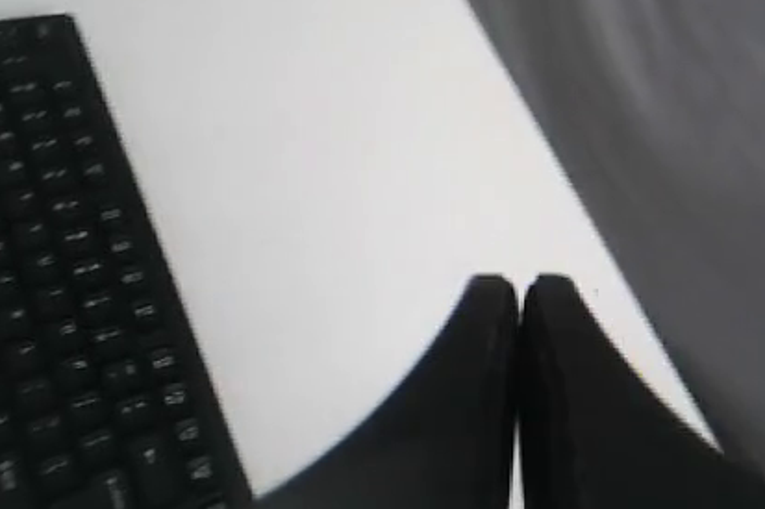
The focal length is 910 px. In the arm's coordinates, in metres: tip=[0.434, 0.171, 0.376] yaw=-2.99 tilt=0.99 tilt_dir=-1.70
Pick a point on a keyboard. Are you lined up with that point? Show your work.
Keyboard: pixel (37, 319)
Spot straight below the gripper: below the picture
Offset right in the picture ~ -0.084 m
Offset up in the picture ~ 0.129 m
Picture right, in the arm's axes = (cos(yaw), sin(yaw)) = (cos(-2.99), sin(-2.99)) = (-0.989, -0.151)
Picture up, in the arm's axes = (-sin(yaw), cos(yaw)) = (0.151, -0.989)
Move = offset right * picture right + offset up * picture up = -0.084 * (-0.989, -0.151) + 0.129 * (0.151, -0.989) = (0.103, -0.115) m
New position = tip + move = (0.434, 0.171) + (0.103, -0.115) = (0.537, 0.056) m
Length of the move = sqrt(0.103**2 + (-0.115)**2) = 0.154 m
Lined up (within 0.02 m)? 0.154 >= 0.02, so no
